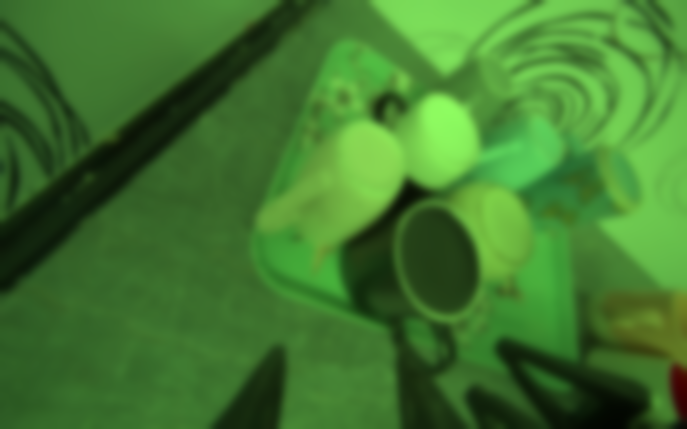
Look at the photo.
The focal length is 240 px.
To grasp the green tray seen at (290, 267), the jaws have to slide left.
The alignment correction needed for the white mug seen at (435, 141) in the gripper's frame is 0.08 m right and 0.05 m up.
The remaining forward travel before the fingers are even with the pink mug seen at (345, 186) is 0.08 m.
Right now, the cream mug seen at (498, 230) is 0.18 m from the gripper tips.
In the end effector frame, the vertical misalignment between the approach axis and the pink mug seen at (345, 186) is 0.04 m up.
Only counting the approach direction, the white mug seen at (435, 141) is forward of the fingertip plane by 0.13 m.
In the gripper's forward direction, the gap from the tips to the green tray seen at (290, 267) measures 0.12 m.
